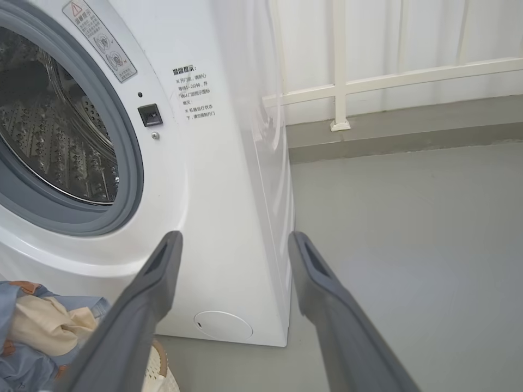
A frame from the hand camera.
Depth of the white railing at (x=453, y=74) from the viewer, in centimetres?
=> 80.5cm
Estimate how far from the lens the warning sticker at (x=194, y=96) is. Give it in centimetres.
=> 23.2cm
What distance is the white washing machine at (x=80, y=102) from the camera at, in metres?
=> 0.612m
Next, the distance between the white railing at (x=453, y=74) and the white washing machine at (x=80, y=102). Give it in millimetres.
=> 1076mm
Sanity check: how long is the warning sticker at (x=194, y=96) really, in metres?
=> 0.044m
